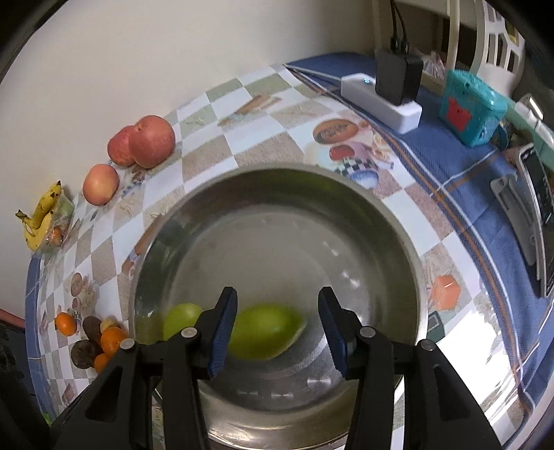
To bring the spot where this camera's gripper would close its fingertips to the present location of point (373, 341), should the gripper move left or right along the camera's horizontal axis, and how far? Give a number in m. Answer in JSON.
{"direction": "right", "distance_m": 0.037}

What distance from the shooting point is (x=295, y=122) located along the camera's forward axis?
22.3 centimetres

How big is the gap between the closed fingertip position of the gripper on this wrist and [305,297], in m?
0.037

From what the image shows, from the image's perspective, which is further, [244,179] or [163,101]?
[163,101]

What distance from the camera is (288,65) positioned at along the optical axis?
311 millimetres

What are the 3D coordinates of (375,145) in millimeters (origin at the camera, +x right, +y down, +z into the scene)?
(104, -96, 188)

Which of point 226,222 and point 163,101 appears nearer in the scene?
point 226,222

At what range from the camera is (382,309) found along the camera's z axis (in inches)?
5.32

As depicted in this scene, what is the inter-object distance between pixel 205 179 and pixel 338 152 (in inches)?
5.65

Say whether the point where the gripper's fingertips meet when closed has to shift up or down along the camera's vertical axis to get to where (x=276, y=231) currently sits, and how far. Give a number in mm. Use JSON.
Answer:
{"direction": "up", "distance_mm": 43}

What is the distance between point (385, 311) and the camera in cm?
13.3

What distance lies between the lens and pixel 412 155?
0.176 m

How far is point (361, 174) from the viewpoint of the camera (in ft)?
0.607

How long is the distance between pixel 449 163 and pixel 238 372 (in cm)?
29.0

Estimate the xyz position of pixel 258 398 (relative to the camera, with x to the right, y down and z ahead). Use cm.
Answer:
(-1.4, 12.5, 13.1)

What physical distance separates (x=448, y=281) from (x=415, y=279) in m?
0.057

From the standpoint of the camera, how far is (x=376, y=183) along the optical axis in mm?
180

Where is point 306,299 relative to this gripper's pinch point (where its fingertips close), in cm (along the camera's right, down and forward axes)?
(2.2, 1.1, 2.8)

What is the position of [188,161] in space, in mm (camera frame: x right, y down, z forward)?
(-114, -99, 246)

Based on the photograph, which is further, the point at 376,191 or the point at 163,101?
the point at 163,101

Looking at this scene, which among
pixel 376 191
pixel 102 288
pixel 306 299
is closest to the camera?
pixel 306 299

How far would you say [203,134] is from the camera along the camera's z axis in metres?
0.275

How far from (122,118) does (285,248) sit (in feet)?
1.406

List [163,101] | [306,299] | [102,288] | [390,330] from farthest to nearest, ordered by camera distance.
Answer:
[163,101] → [102,288] → [306,299] → [390,330]

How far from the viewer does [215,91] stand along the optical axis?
31.6 centimetres

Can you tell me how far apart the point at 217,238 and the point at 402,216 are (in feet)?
0.555

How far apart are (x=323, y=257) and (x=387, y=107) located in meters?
0.194
